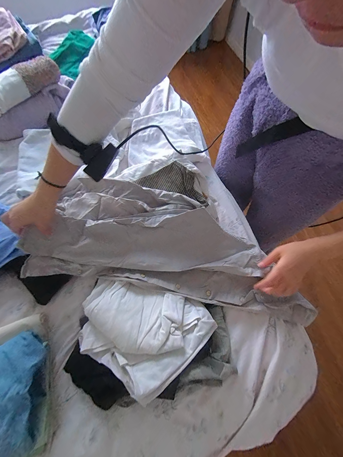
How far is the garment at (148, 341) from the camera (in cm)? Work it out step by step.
Edge pixels: (95, 286), (186, 367)
True size ≈ 27.3 cm
Size in pixels = √((186 - 95)² + (367 - 286)²) = 122 px
Focal length ≈ 190 px
Distance = focal length × true size / size in pixels = 190 × 27.3 / 122 = 42.5 cm
